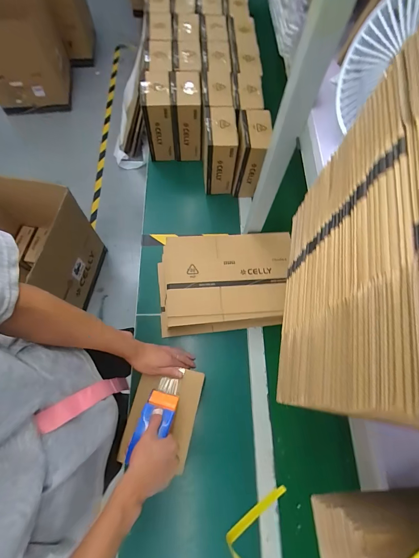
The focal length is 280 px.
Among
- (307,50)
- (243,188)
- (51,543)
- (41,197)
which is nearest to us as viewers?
(307,50)

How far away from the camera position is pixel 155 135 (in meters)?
0.91

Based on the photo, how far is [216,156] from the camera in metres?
0.80

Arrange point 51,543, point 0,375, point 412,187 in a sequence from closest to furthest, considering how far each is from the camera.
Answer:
1. point 412,187
2. point 0,375
3. point 51,543

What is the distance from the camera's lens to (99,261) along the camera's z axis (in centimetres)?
163.4

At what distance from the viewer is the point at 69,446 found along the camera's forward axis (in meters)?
0.41

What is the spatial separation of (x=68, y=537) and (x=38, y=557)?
4.3cm

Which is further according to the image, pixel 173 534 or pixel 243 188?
pixel 243 188

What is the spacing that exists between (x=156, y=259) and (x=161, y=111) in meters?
0.44

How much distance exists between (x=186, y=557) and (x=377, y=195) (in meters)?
0.80

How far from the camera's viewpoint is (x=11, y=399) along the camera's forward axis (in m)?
0.32

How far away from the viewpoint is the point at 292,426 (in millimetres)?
687

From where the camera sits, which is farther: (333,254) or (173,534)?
(173,534)

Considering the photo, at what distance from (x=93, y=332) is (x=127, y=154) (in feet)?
6.55

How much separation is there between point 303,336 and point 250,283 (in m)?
0.48

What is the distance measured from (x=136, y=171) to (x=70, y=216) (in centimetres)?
95.6

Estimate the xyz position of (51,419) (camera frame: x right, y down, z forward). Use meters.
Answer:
(-0.223, 0.199, 0.397)

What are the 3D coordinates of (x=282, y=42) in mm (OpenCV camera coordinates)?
(125, -404, 480)

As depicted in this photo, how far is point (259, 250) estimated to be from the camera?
2.482ft

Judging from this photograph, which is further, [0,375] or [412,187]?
[0,375]

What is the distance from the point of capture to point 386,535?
0.584 ft

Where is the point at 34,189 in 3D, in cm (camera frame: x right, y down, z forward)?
(-79.2, -40.3, 127.4)

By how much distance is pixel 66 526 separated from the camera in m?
0.40
